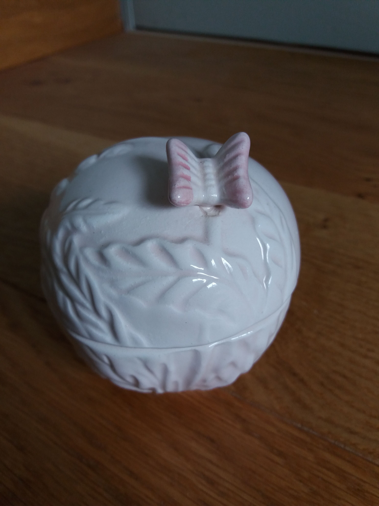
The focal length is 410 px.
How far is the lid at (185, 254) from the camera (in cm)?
16.9
